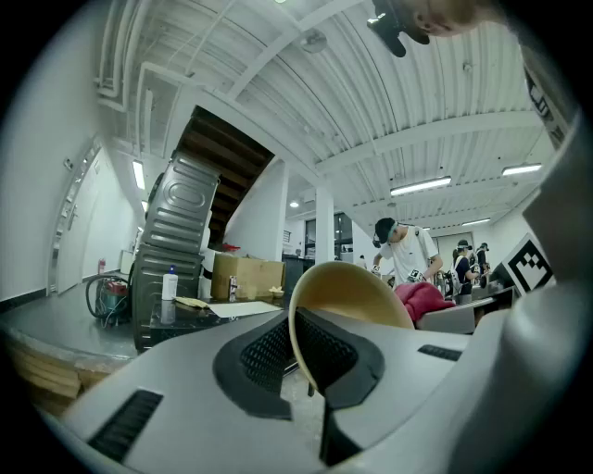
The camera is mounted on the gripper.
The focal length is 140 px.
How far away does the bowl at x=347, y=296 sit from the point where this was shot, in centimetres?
roughly 13.6 cm
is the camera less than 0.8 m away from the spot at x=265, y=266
nope
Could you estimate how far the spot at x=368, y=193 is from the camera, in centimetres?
roughly 303.5 cm
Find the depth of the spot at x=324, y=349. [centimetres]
roughly 6.8 cm
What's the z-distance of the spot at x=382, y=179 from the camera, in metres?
roughly 2.458 m
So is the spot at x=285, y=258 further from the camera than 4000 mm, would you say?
nope
